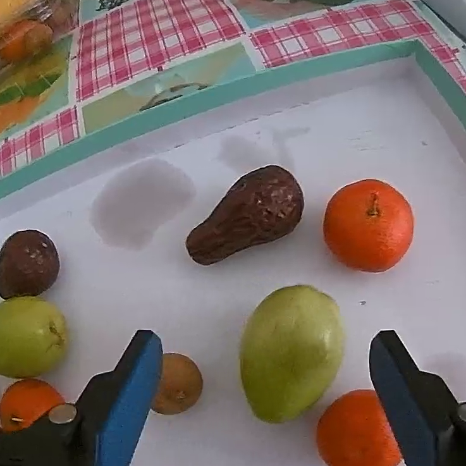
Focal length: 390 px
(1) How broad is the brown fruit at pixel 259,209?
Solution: 27 mm.
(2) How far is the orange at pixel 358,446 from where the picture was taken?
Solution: 119 mm.
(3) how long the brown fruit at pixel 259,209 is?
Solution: 54 mm.
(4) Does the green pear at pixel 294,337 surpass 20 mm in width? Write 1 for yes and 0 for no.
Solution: 1
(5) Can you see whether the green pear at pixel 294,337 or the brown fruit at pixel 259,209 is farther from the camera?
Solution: The brown fruit.
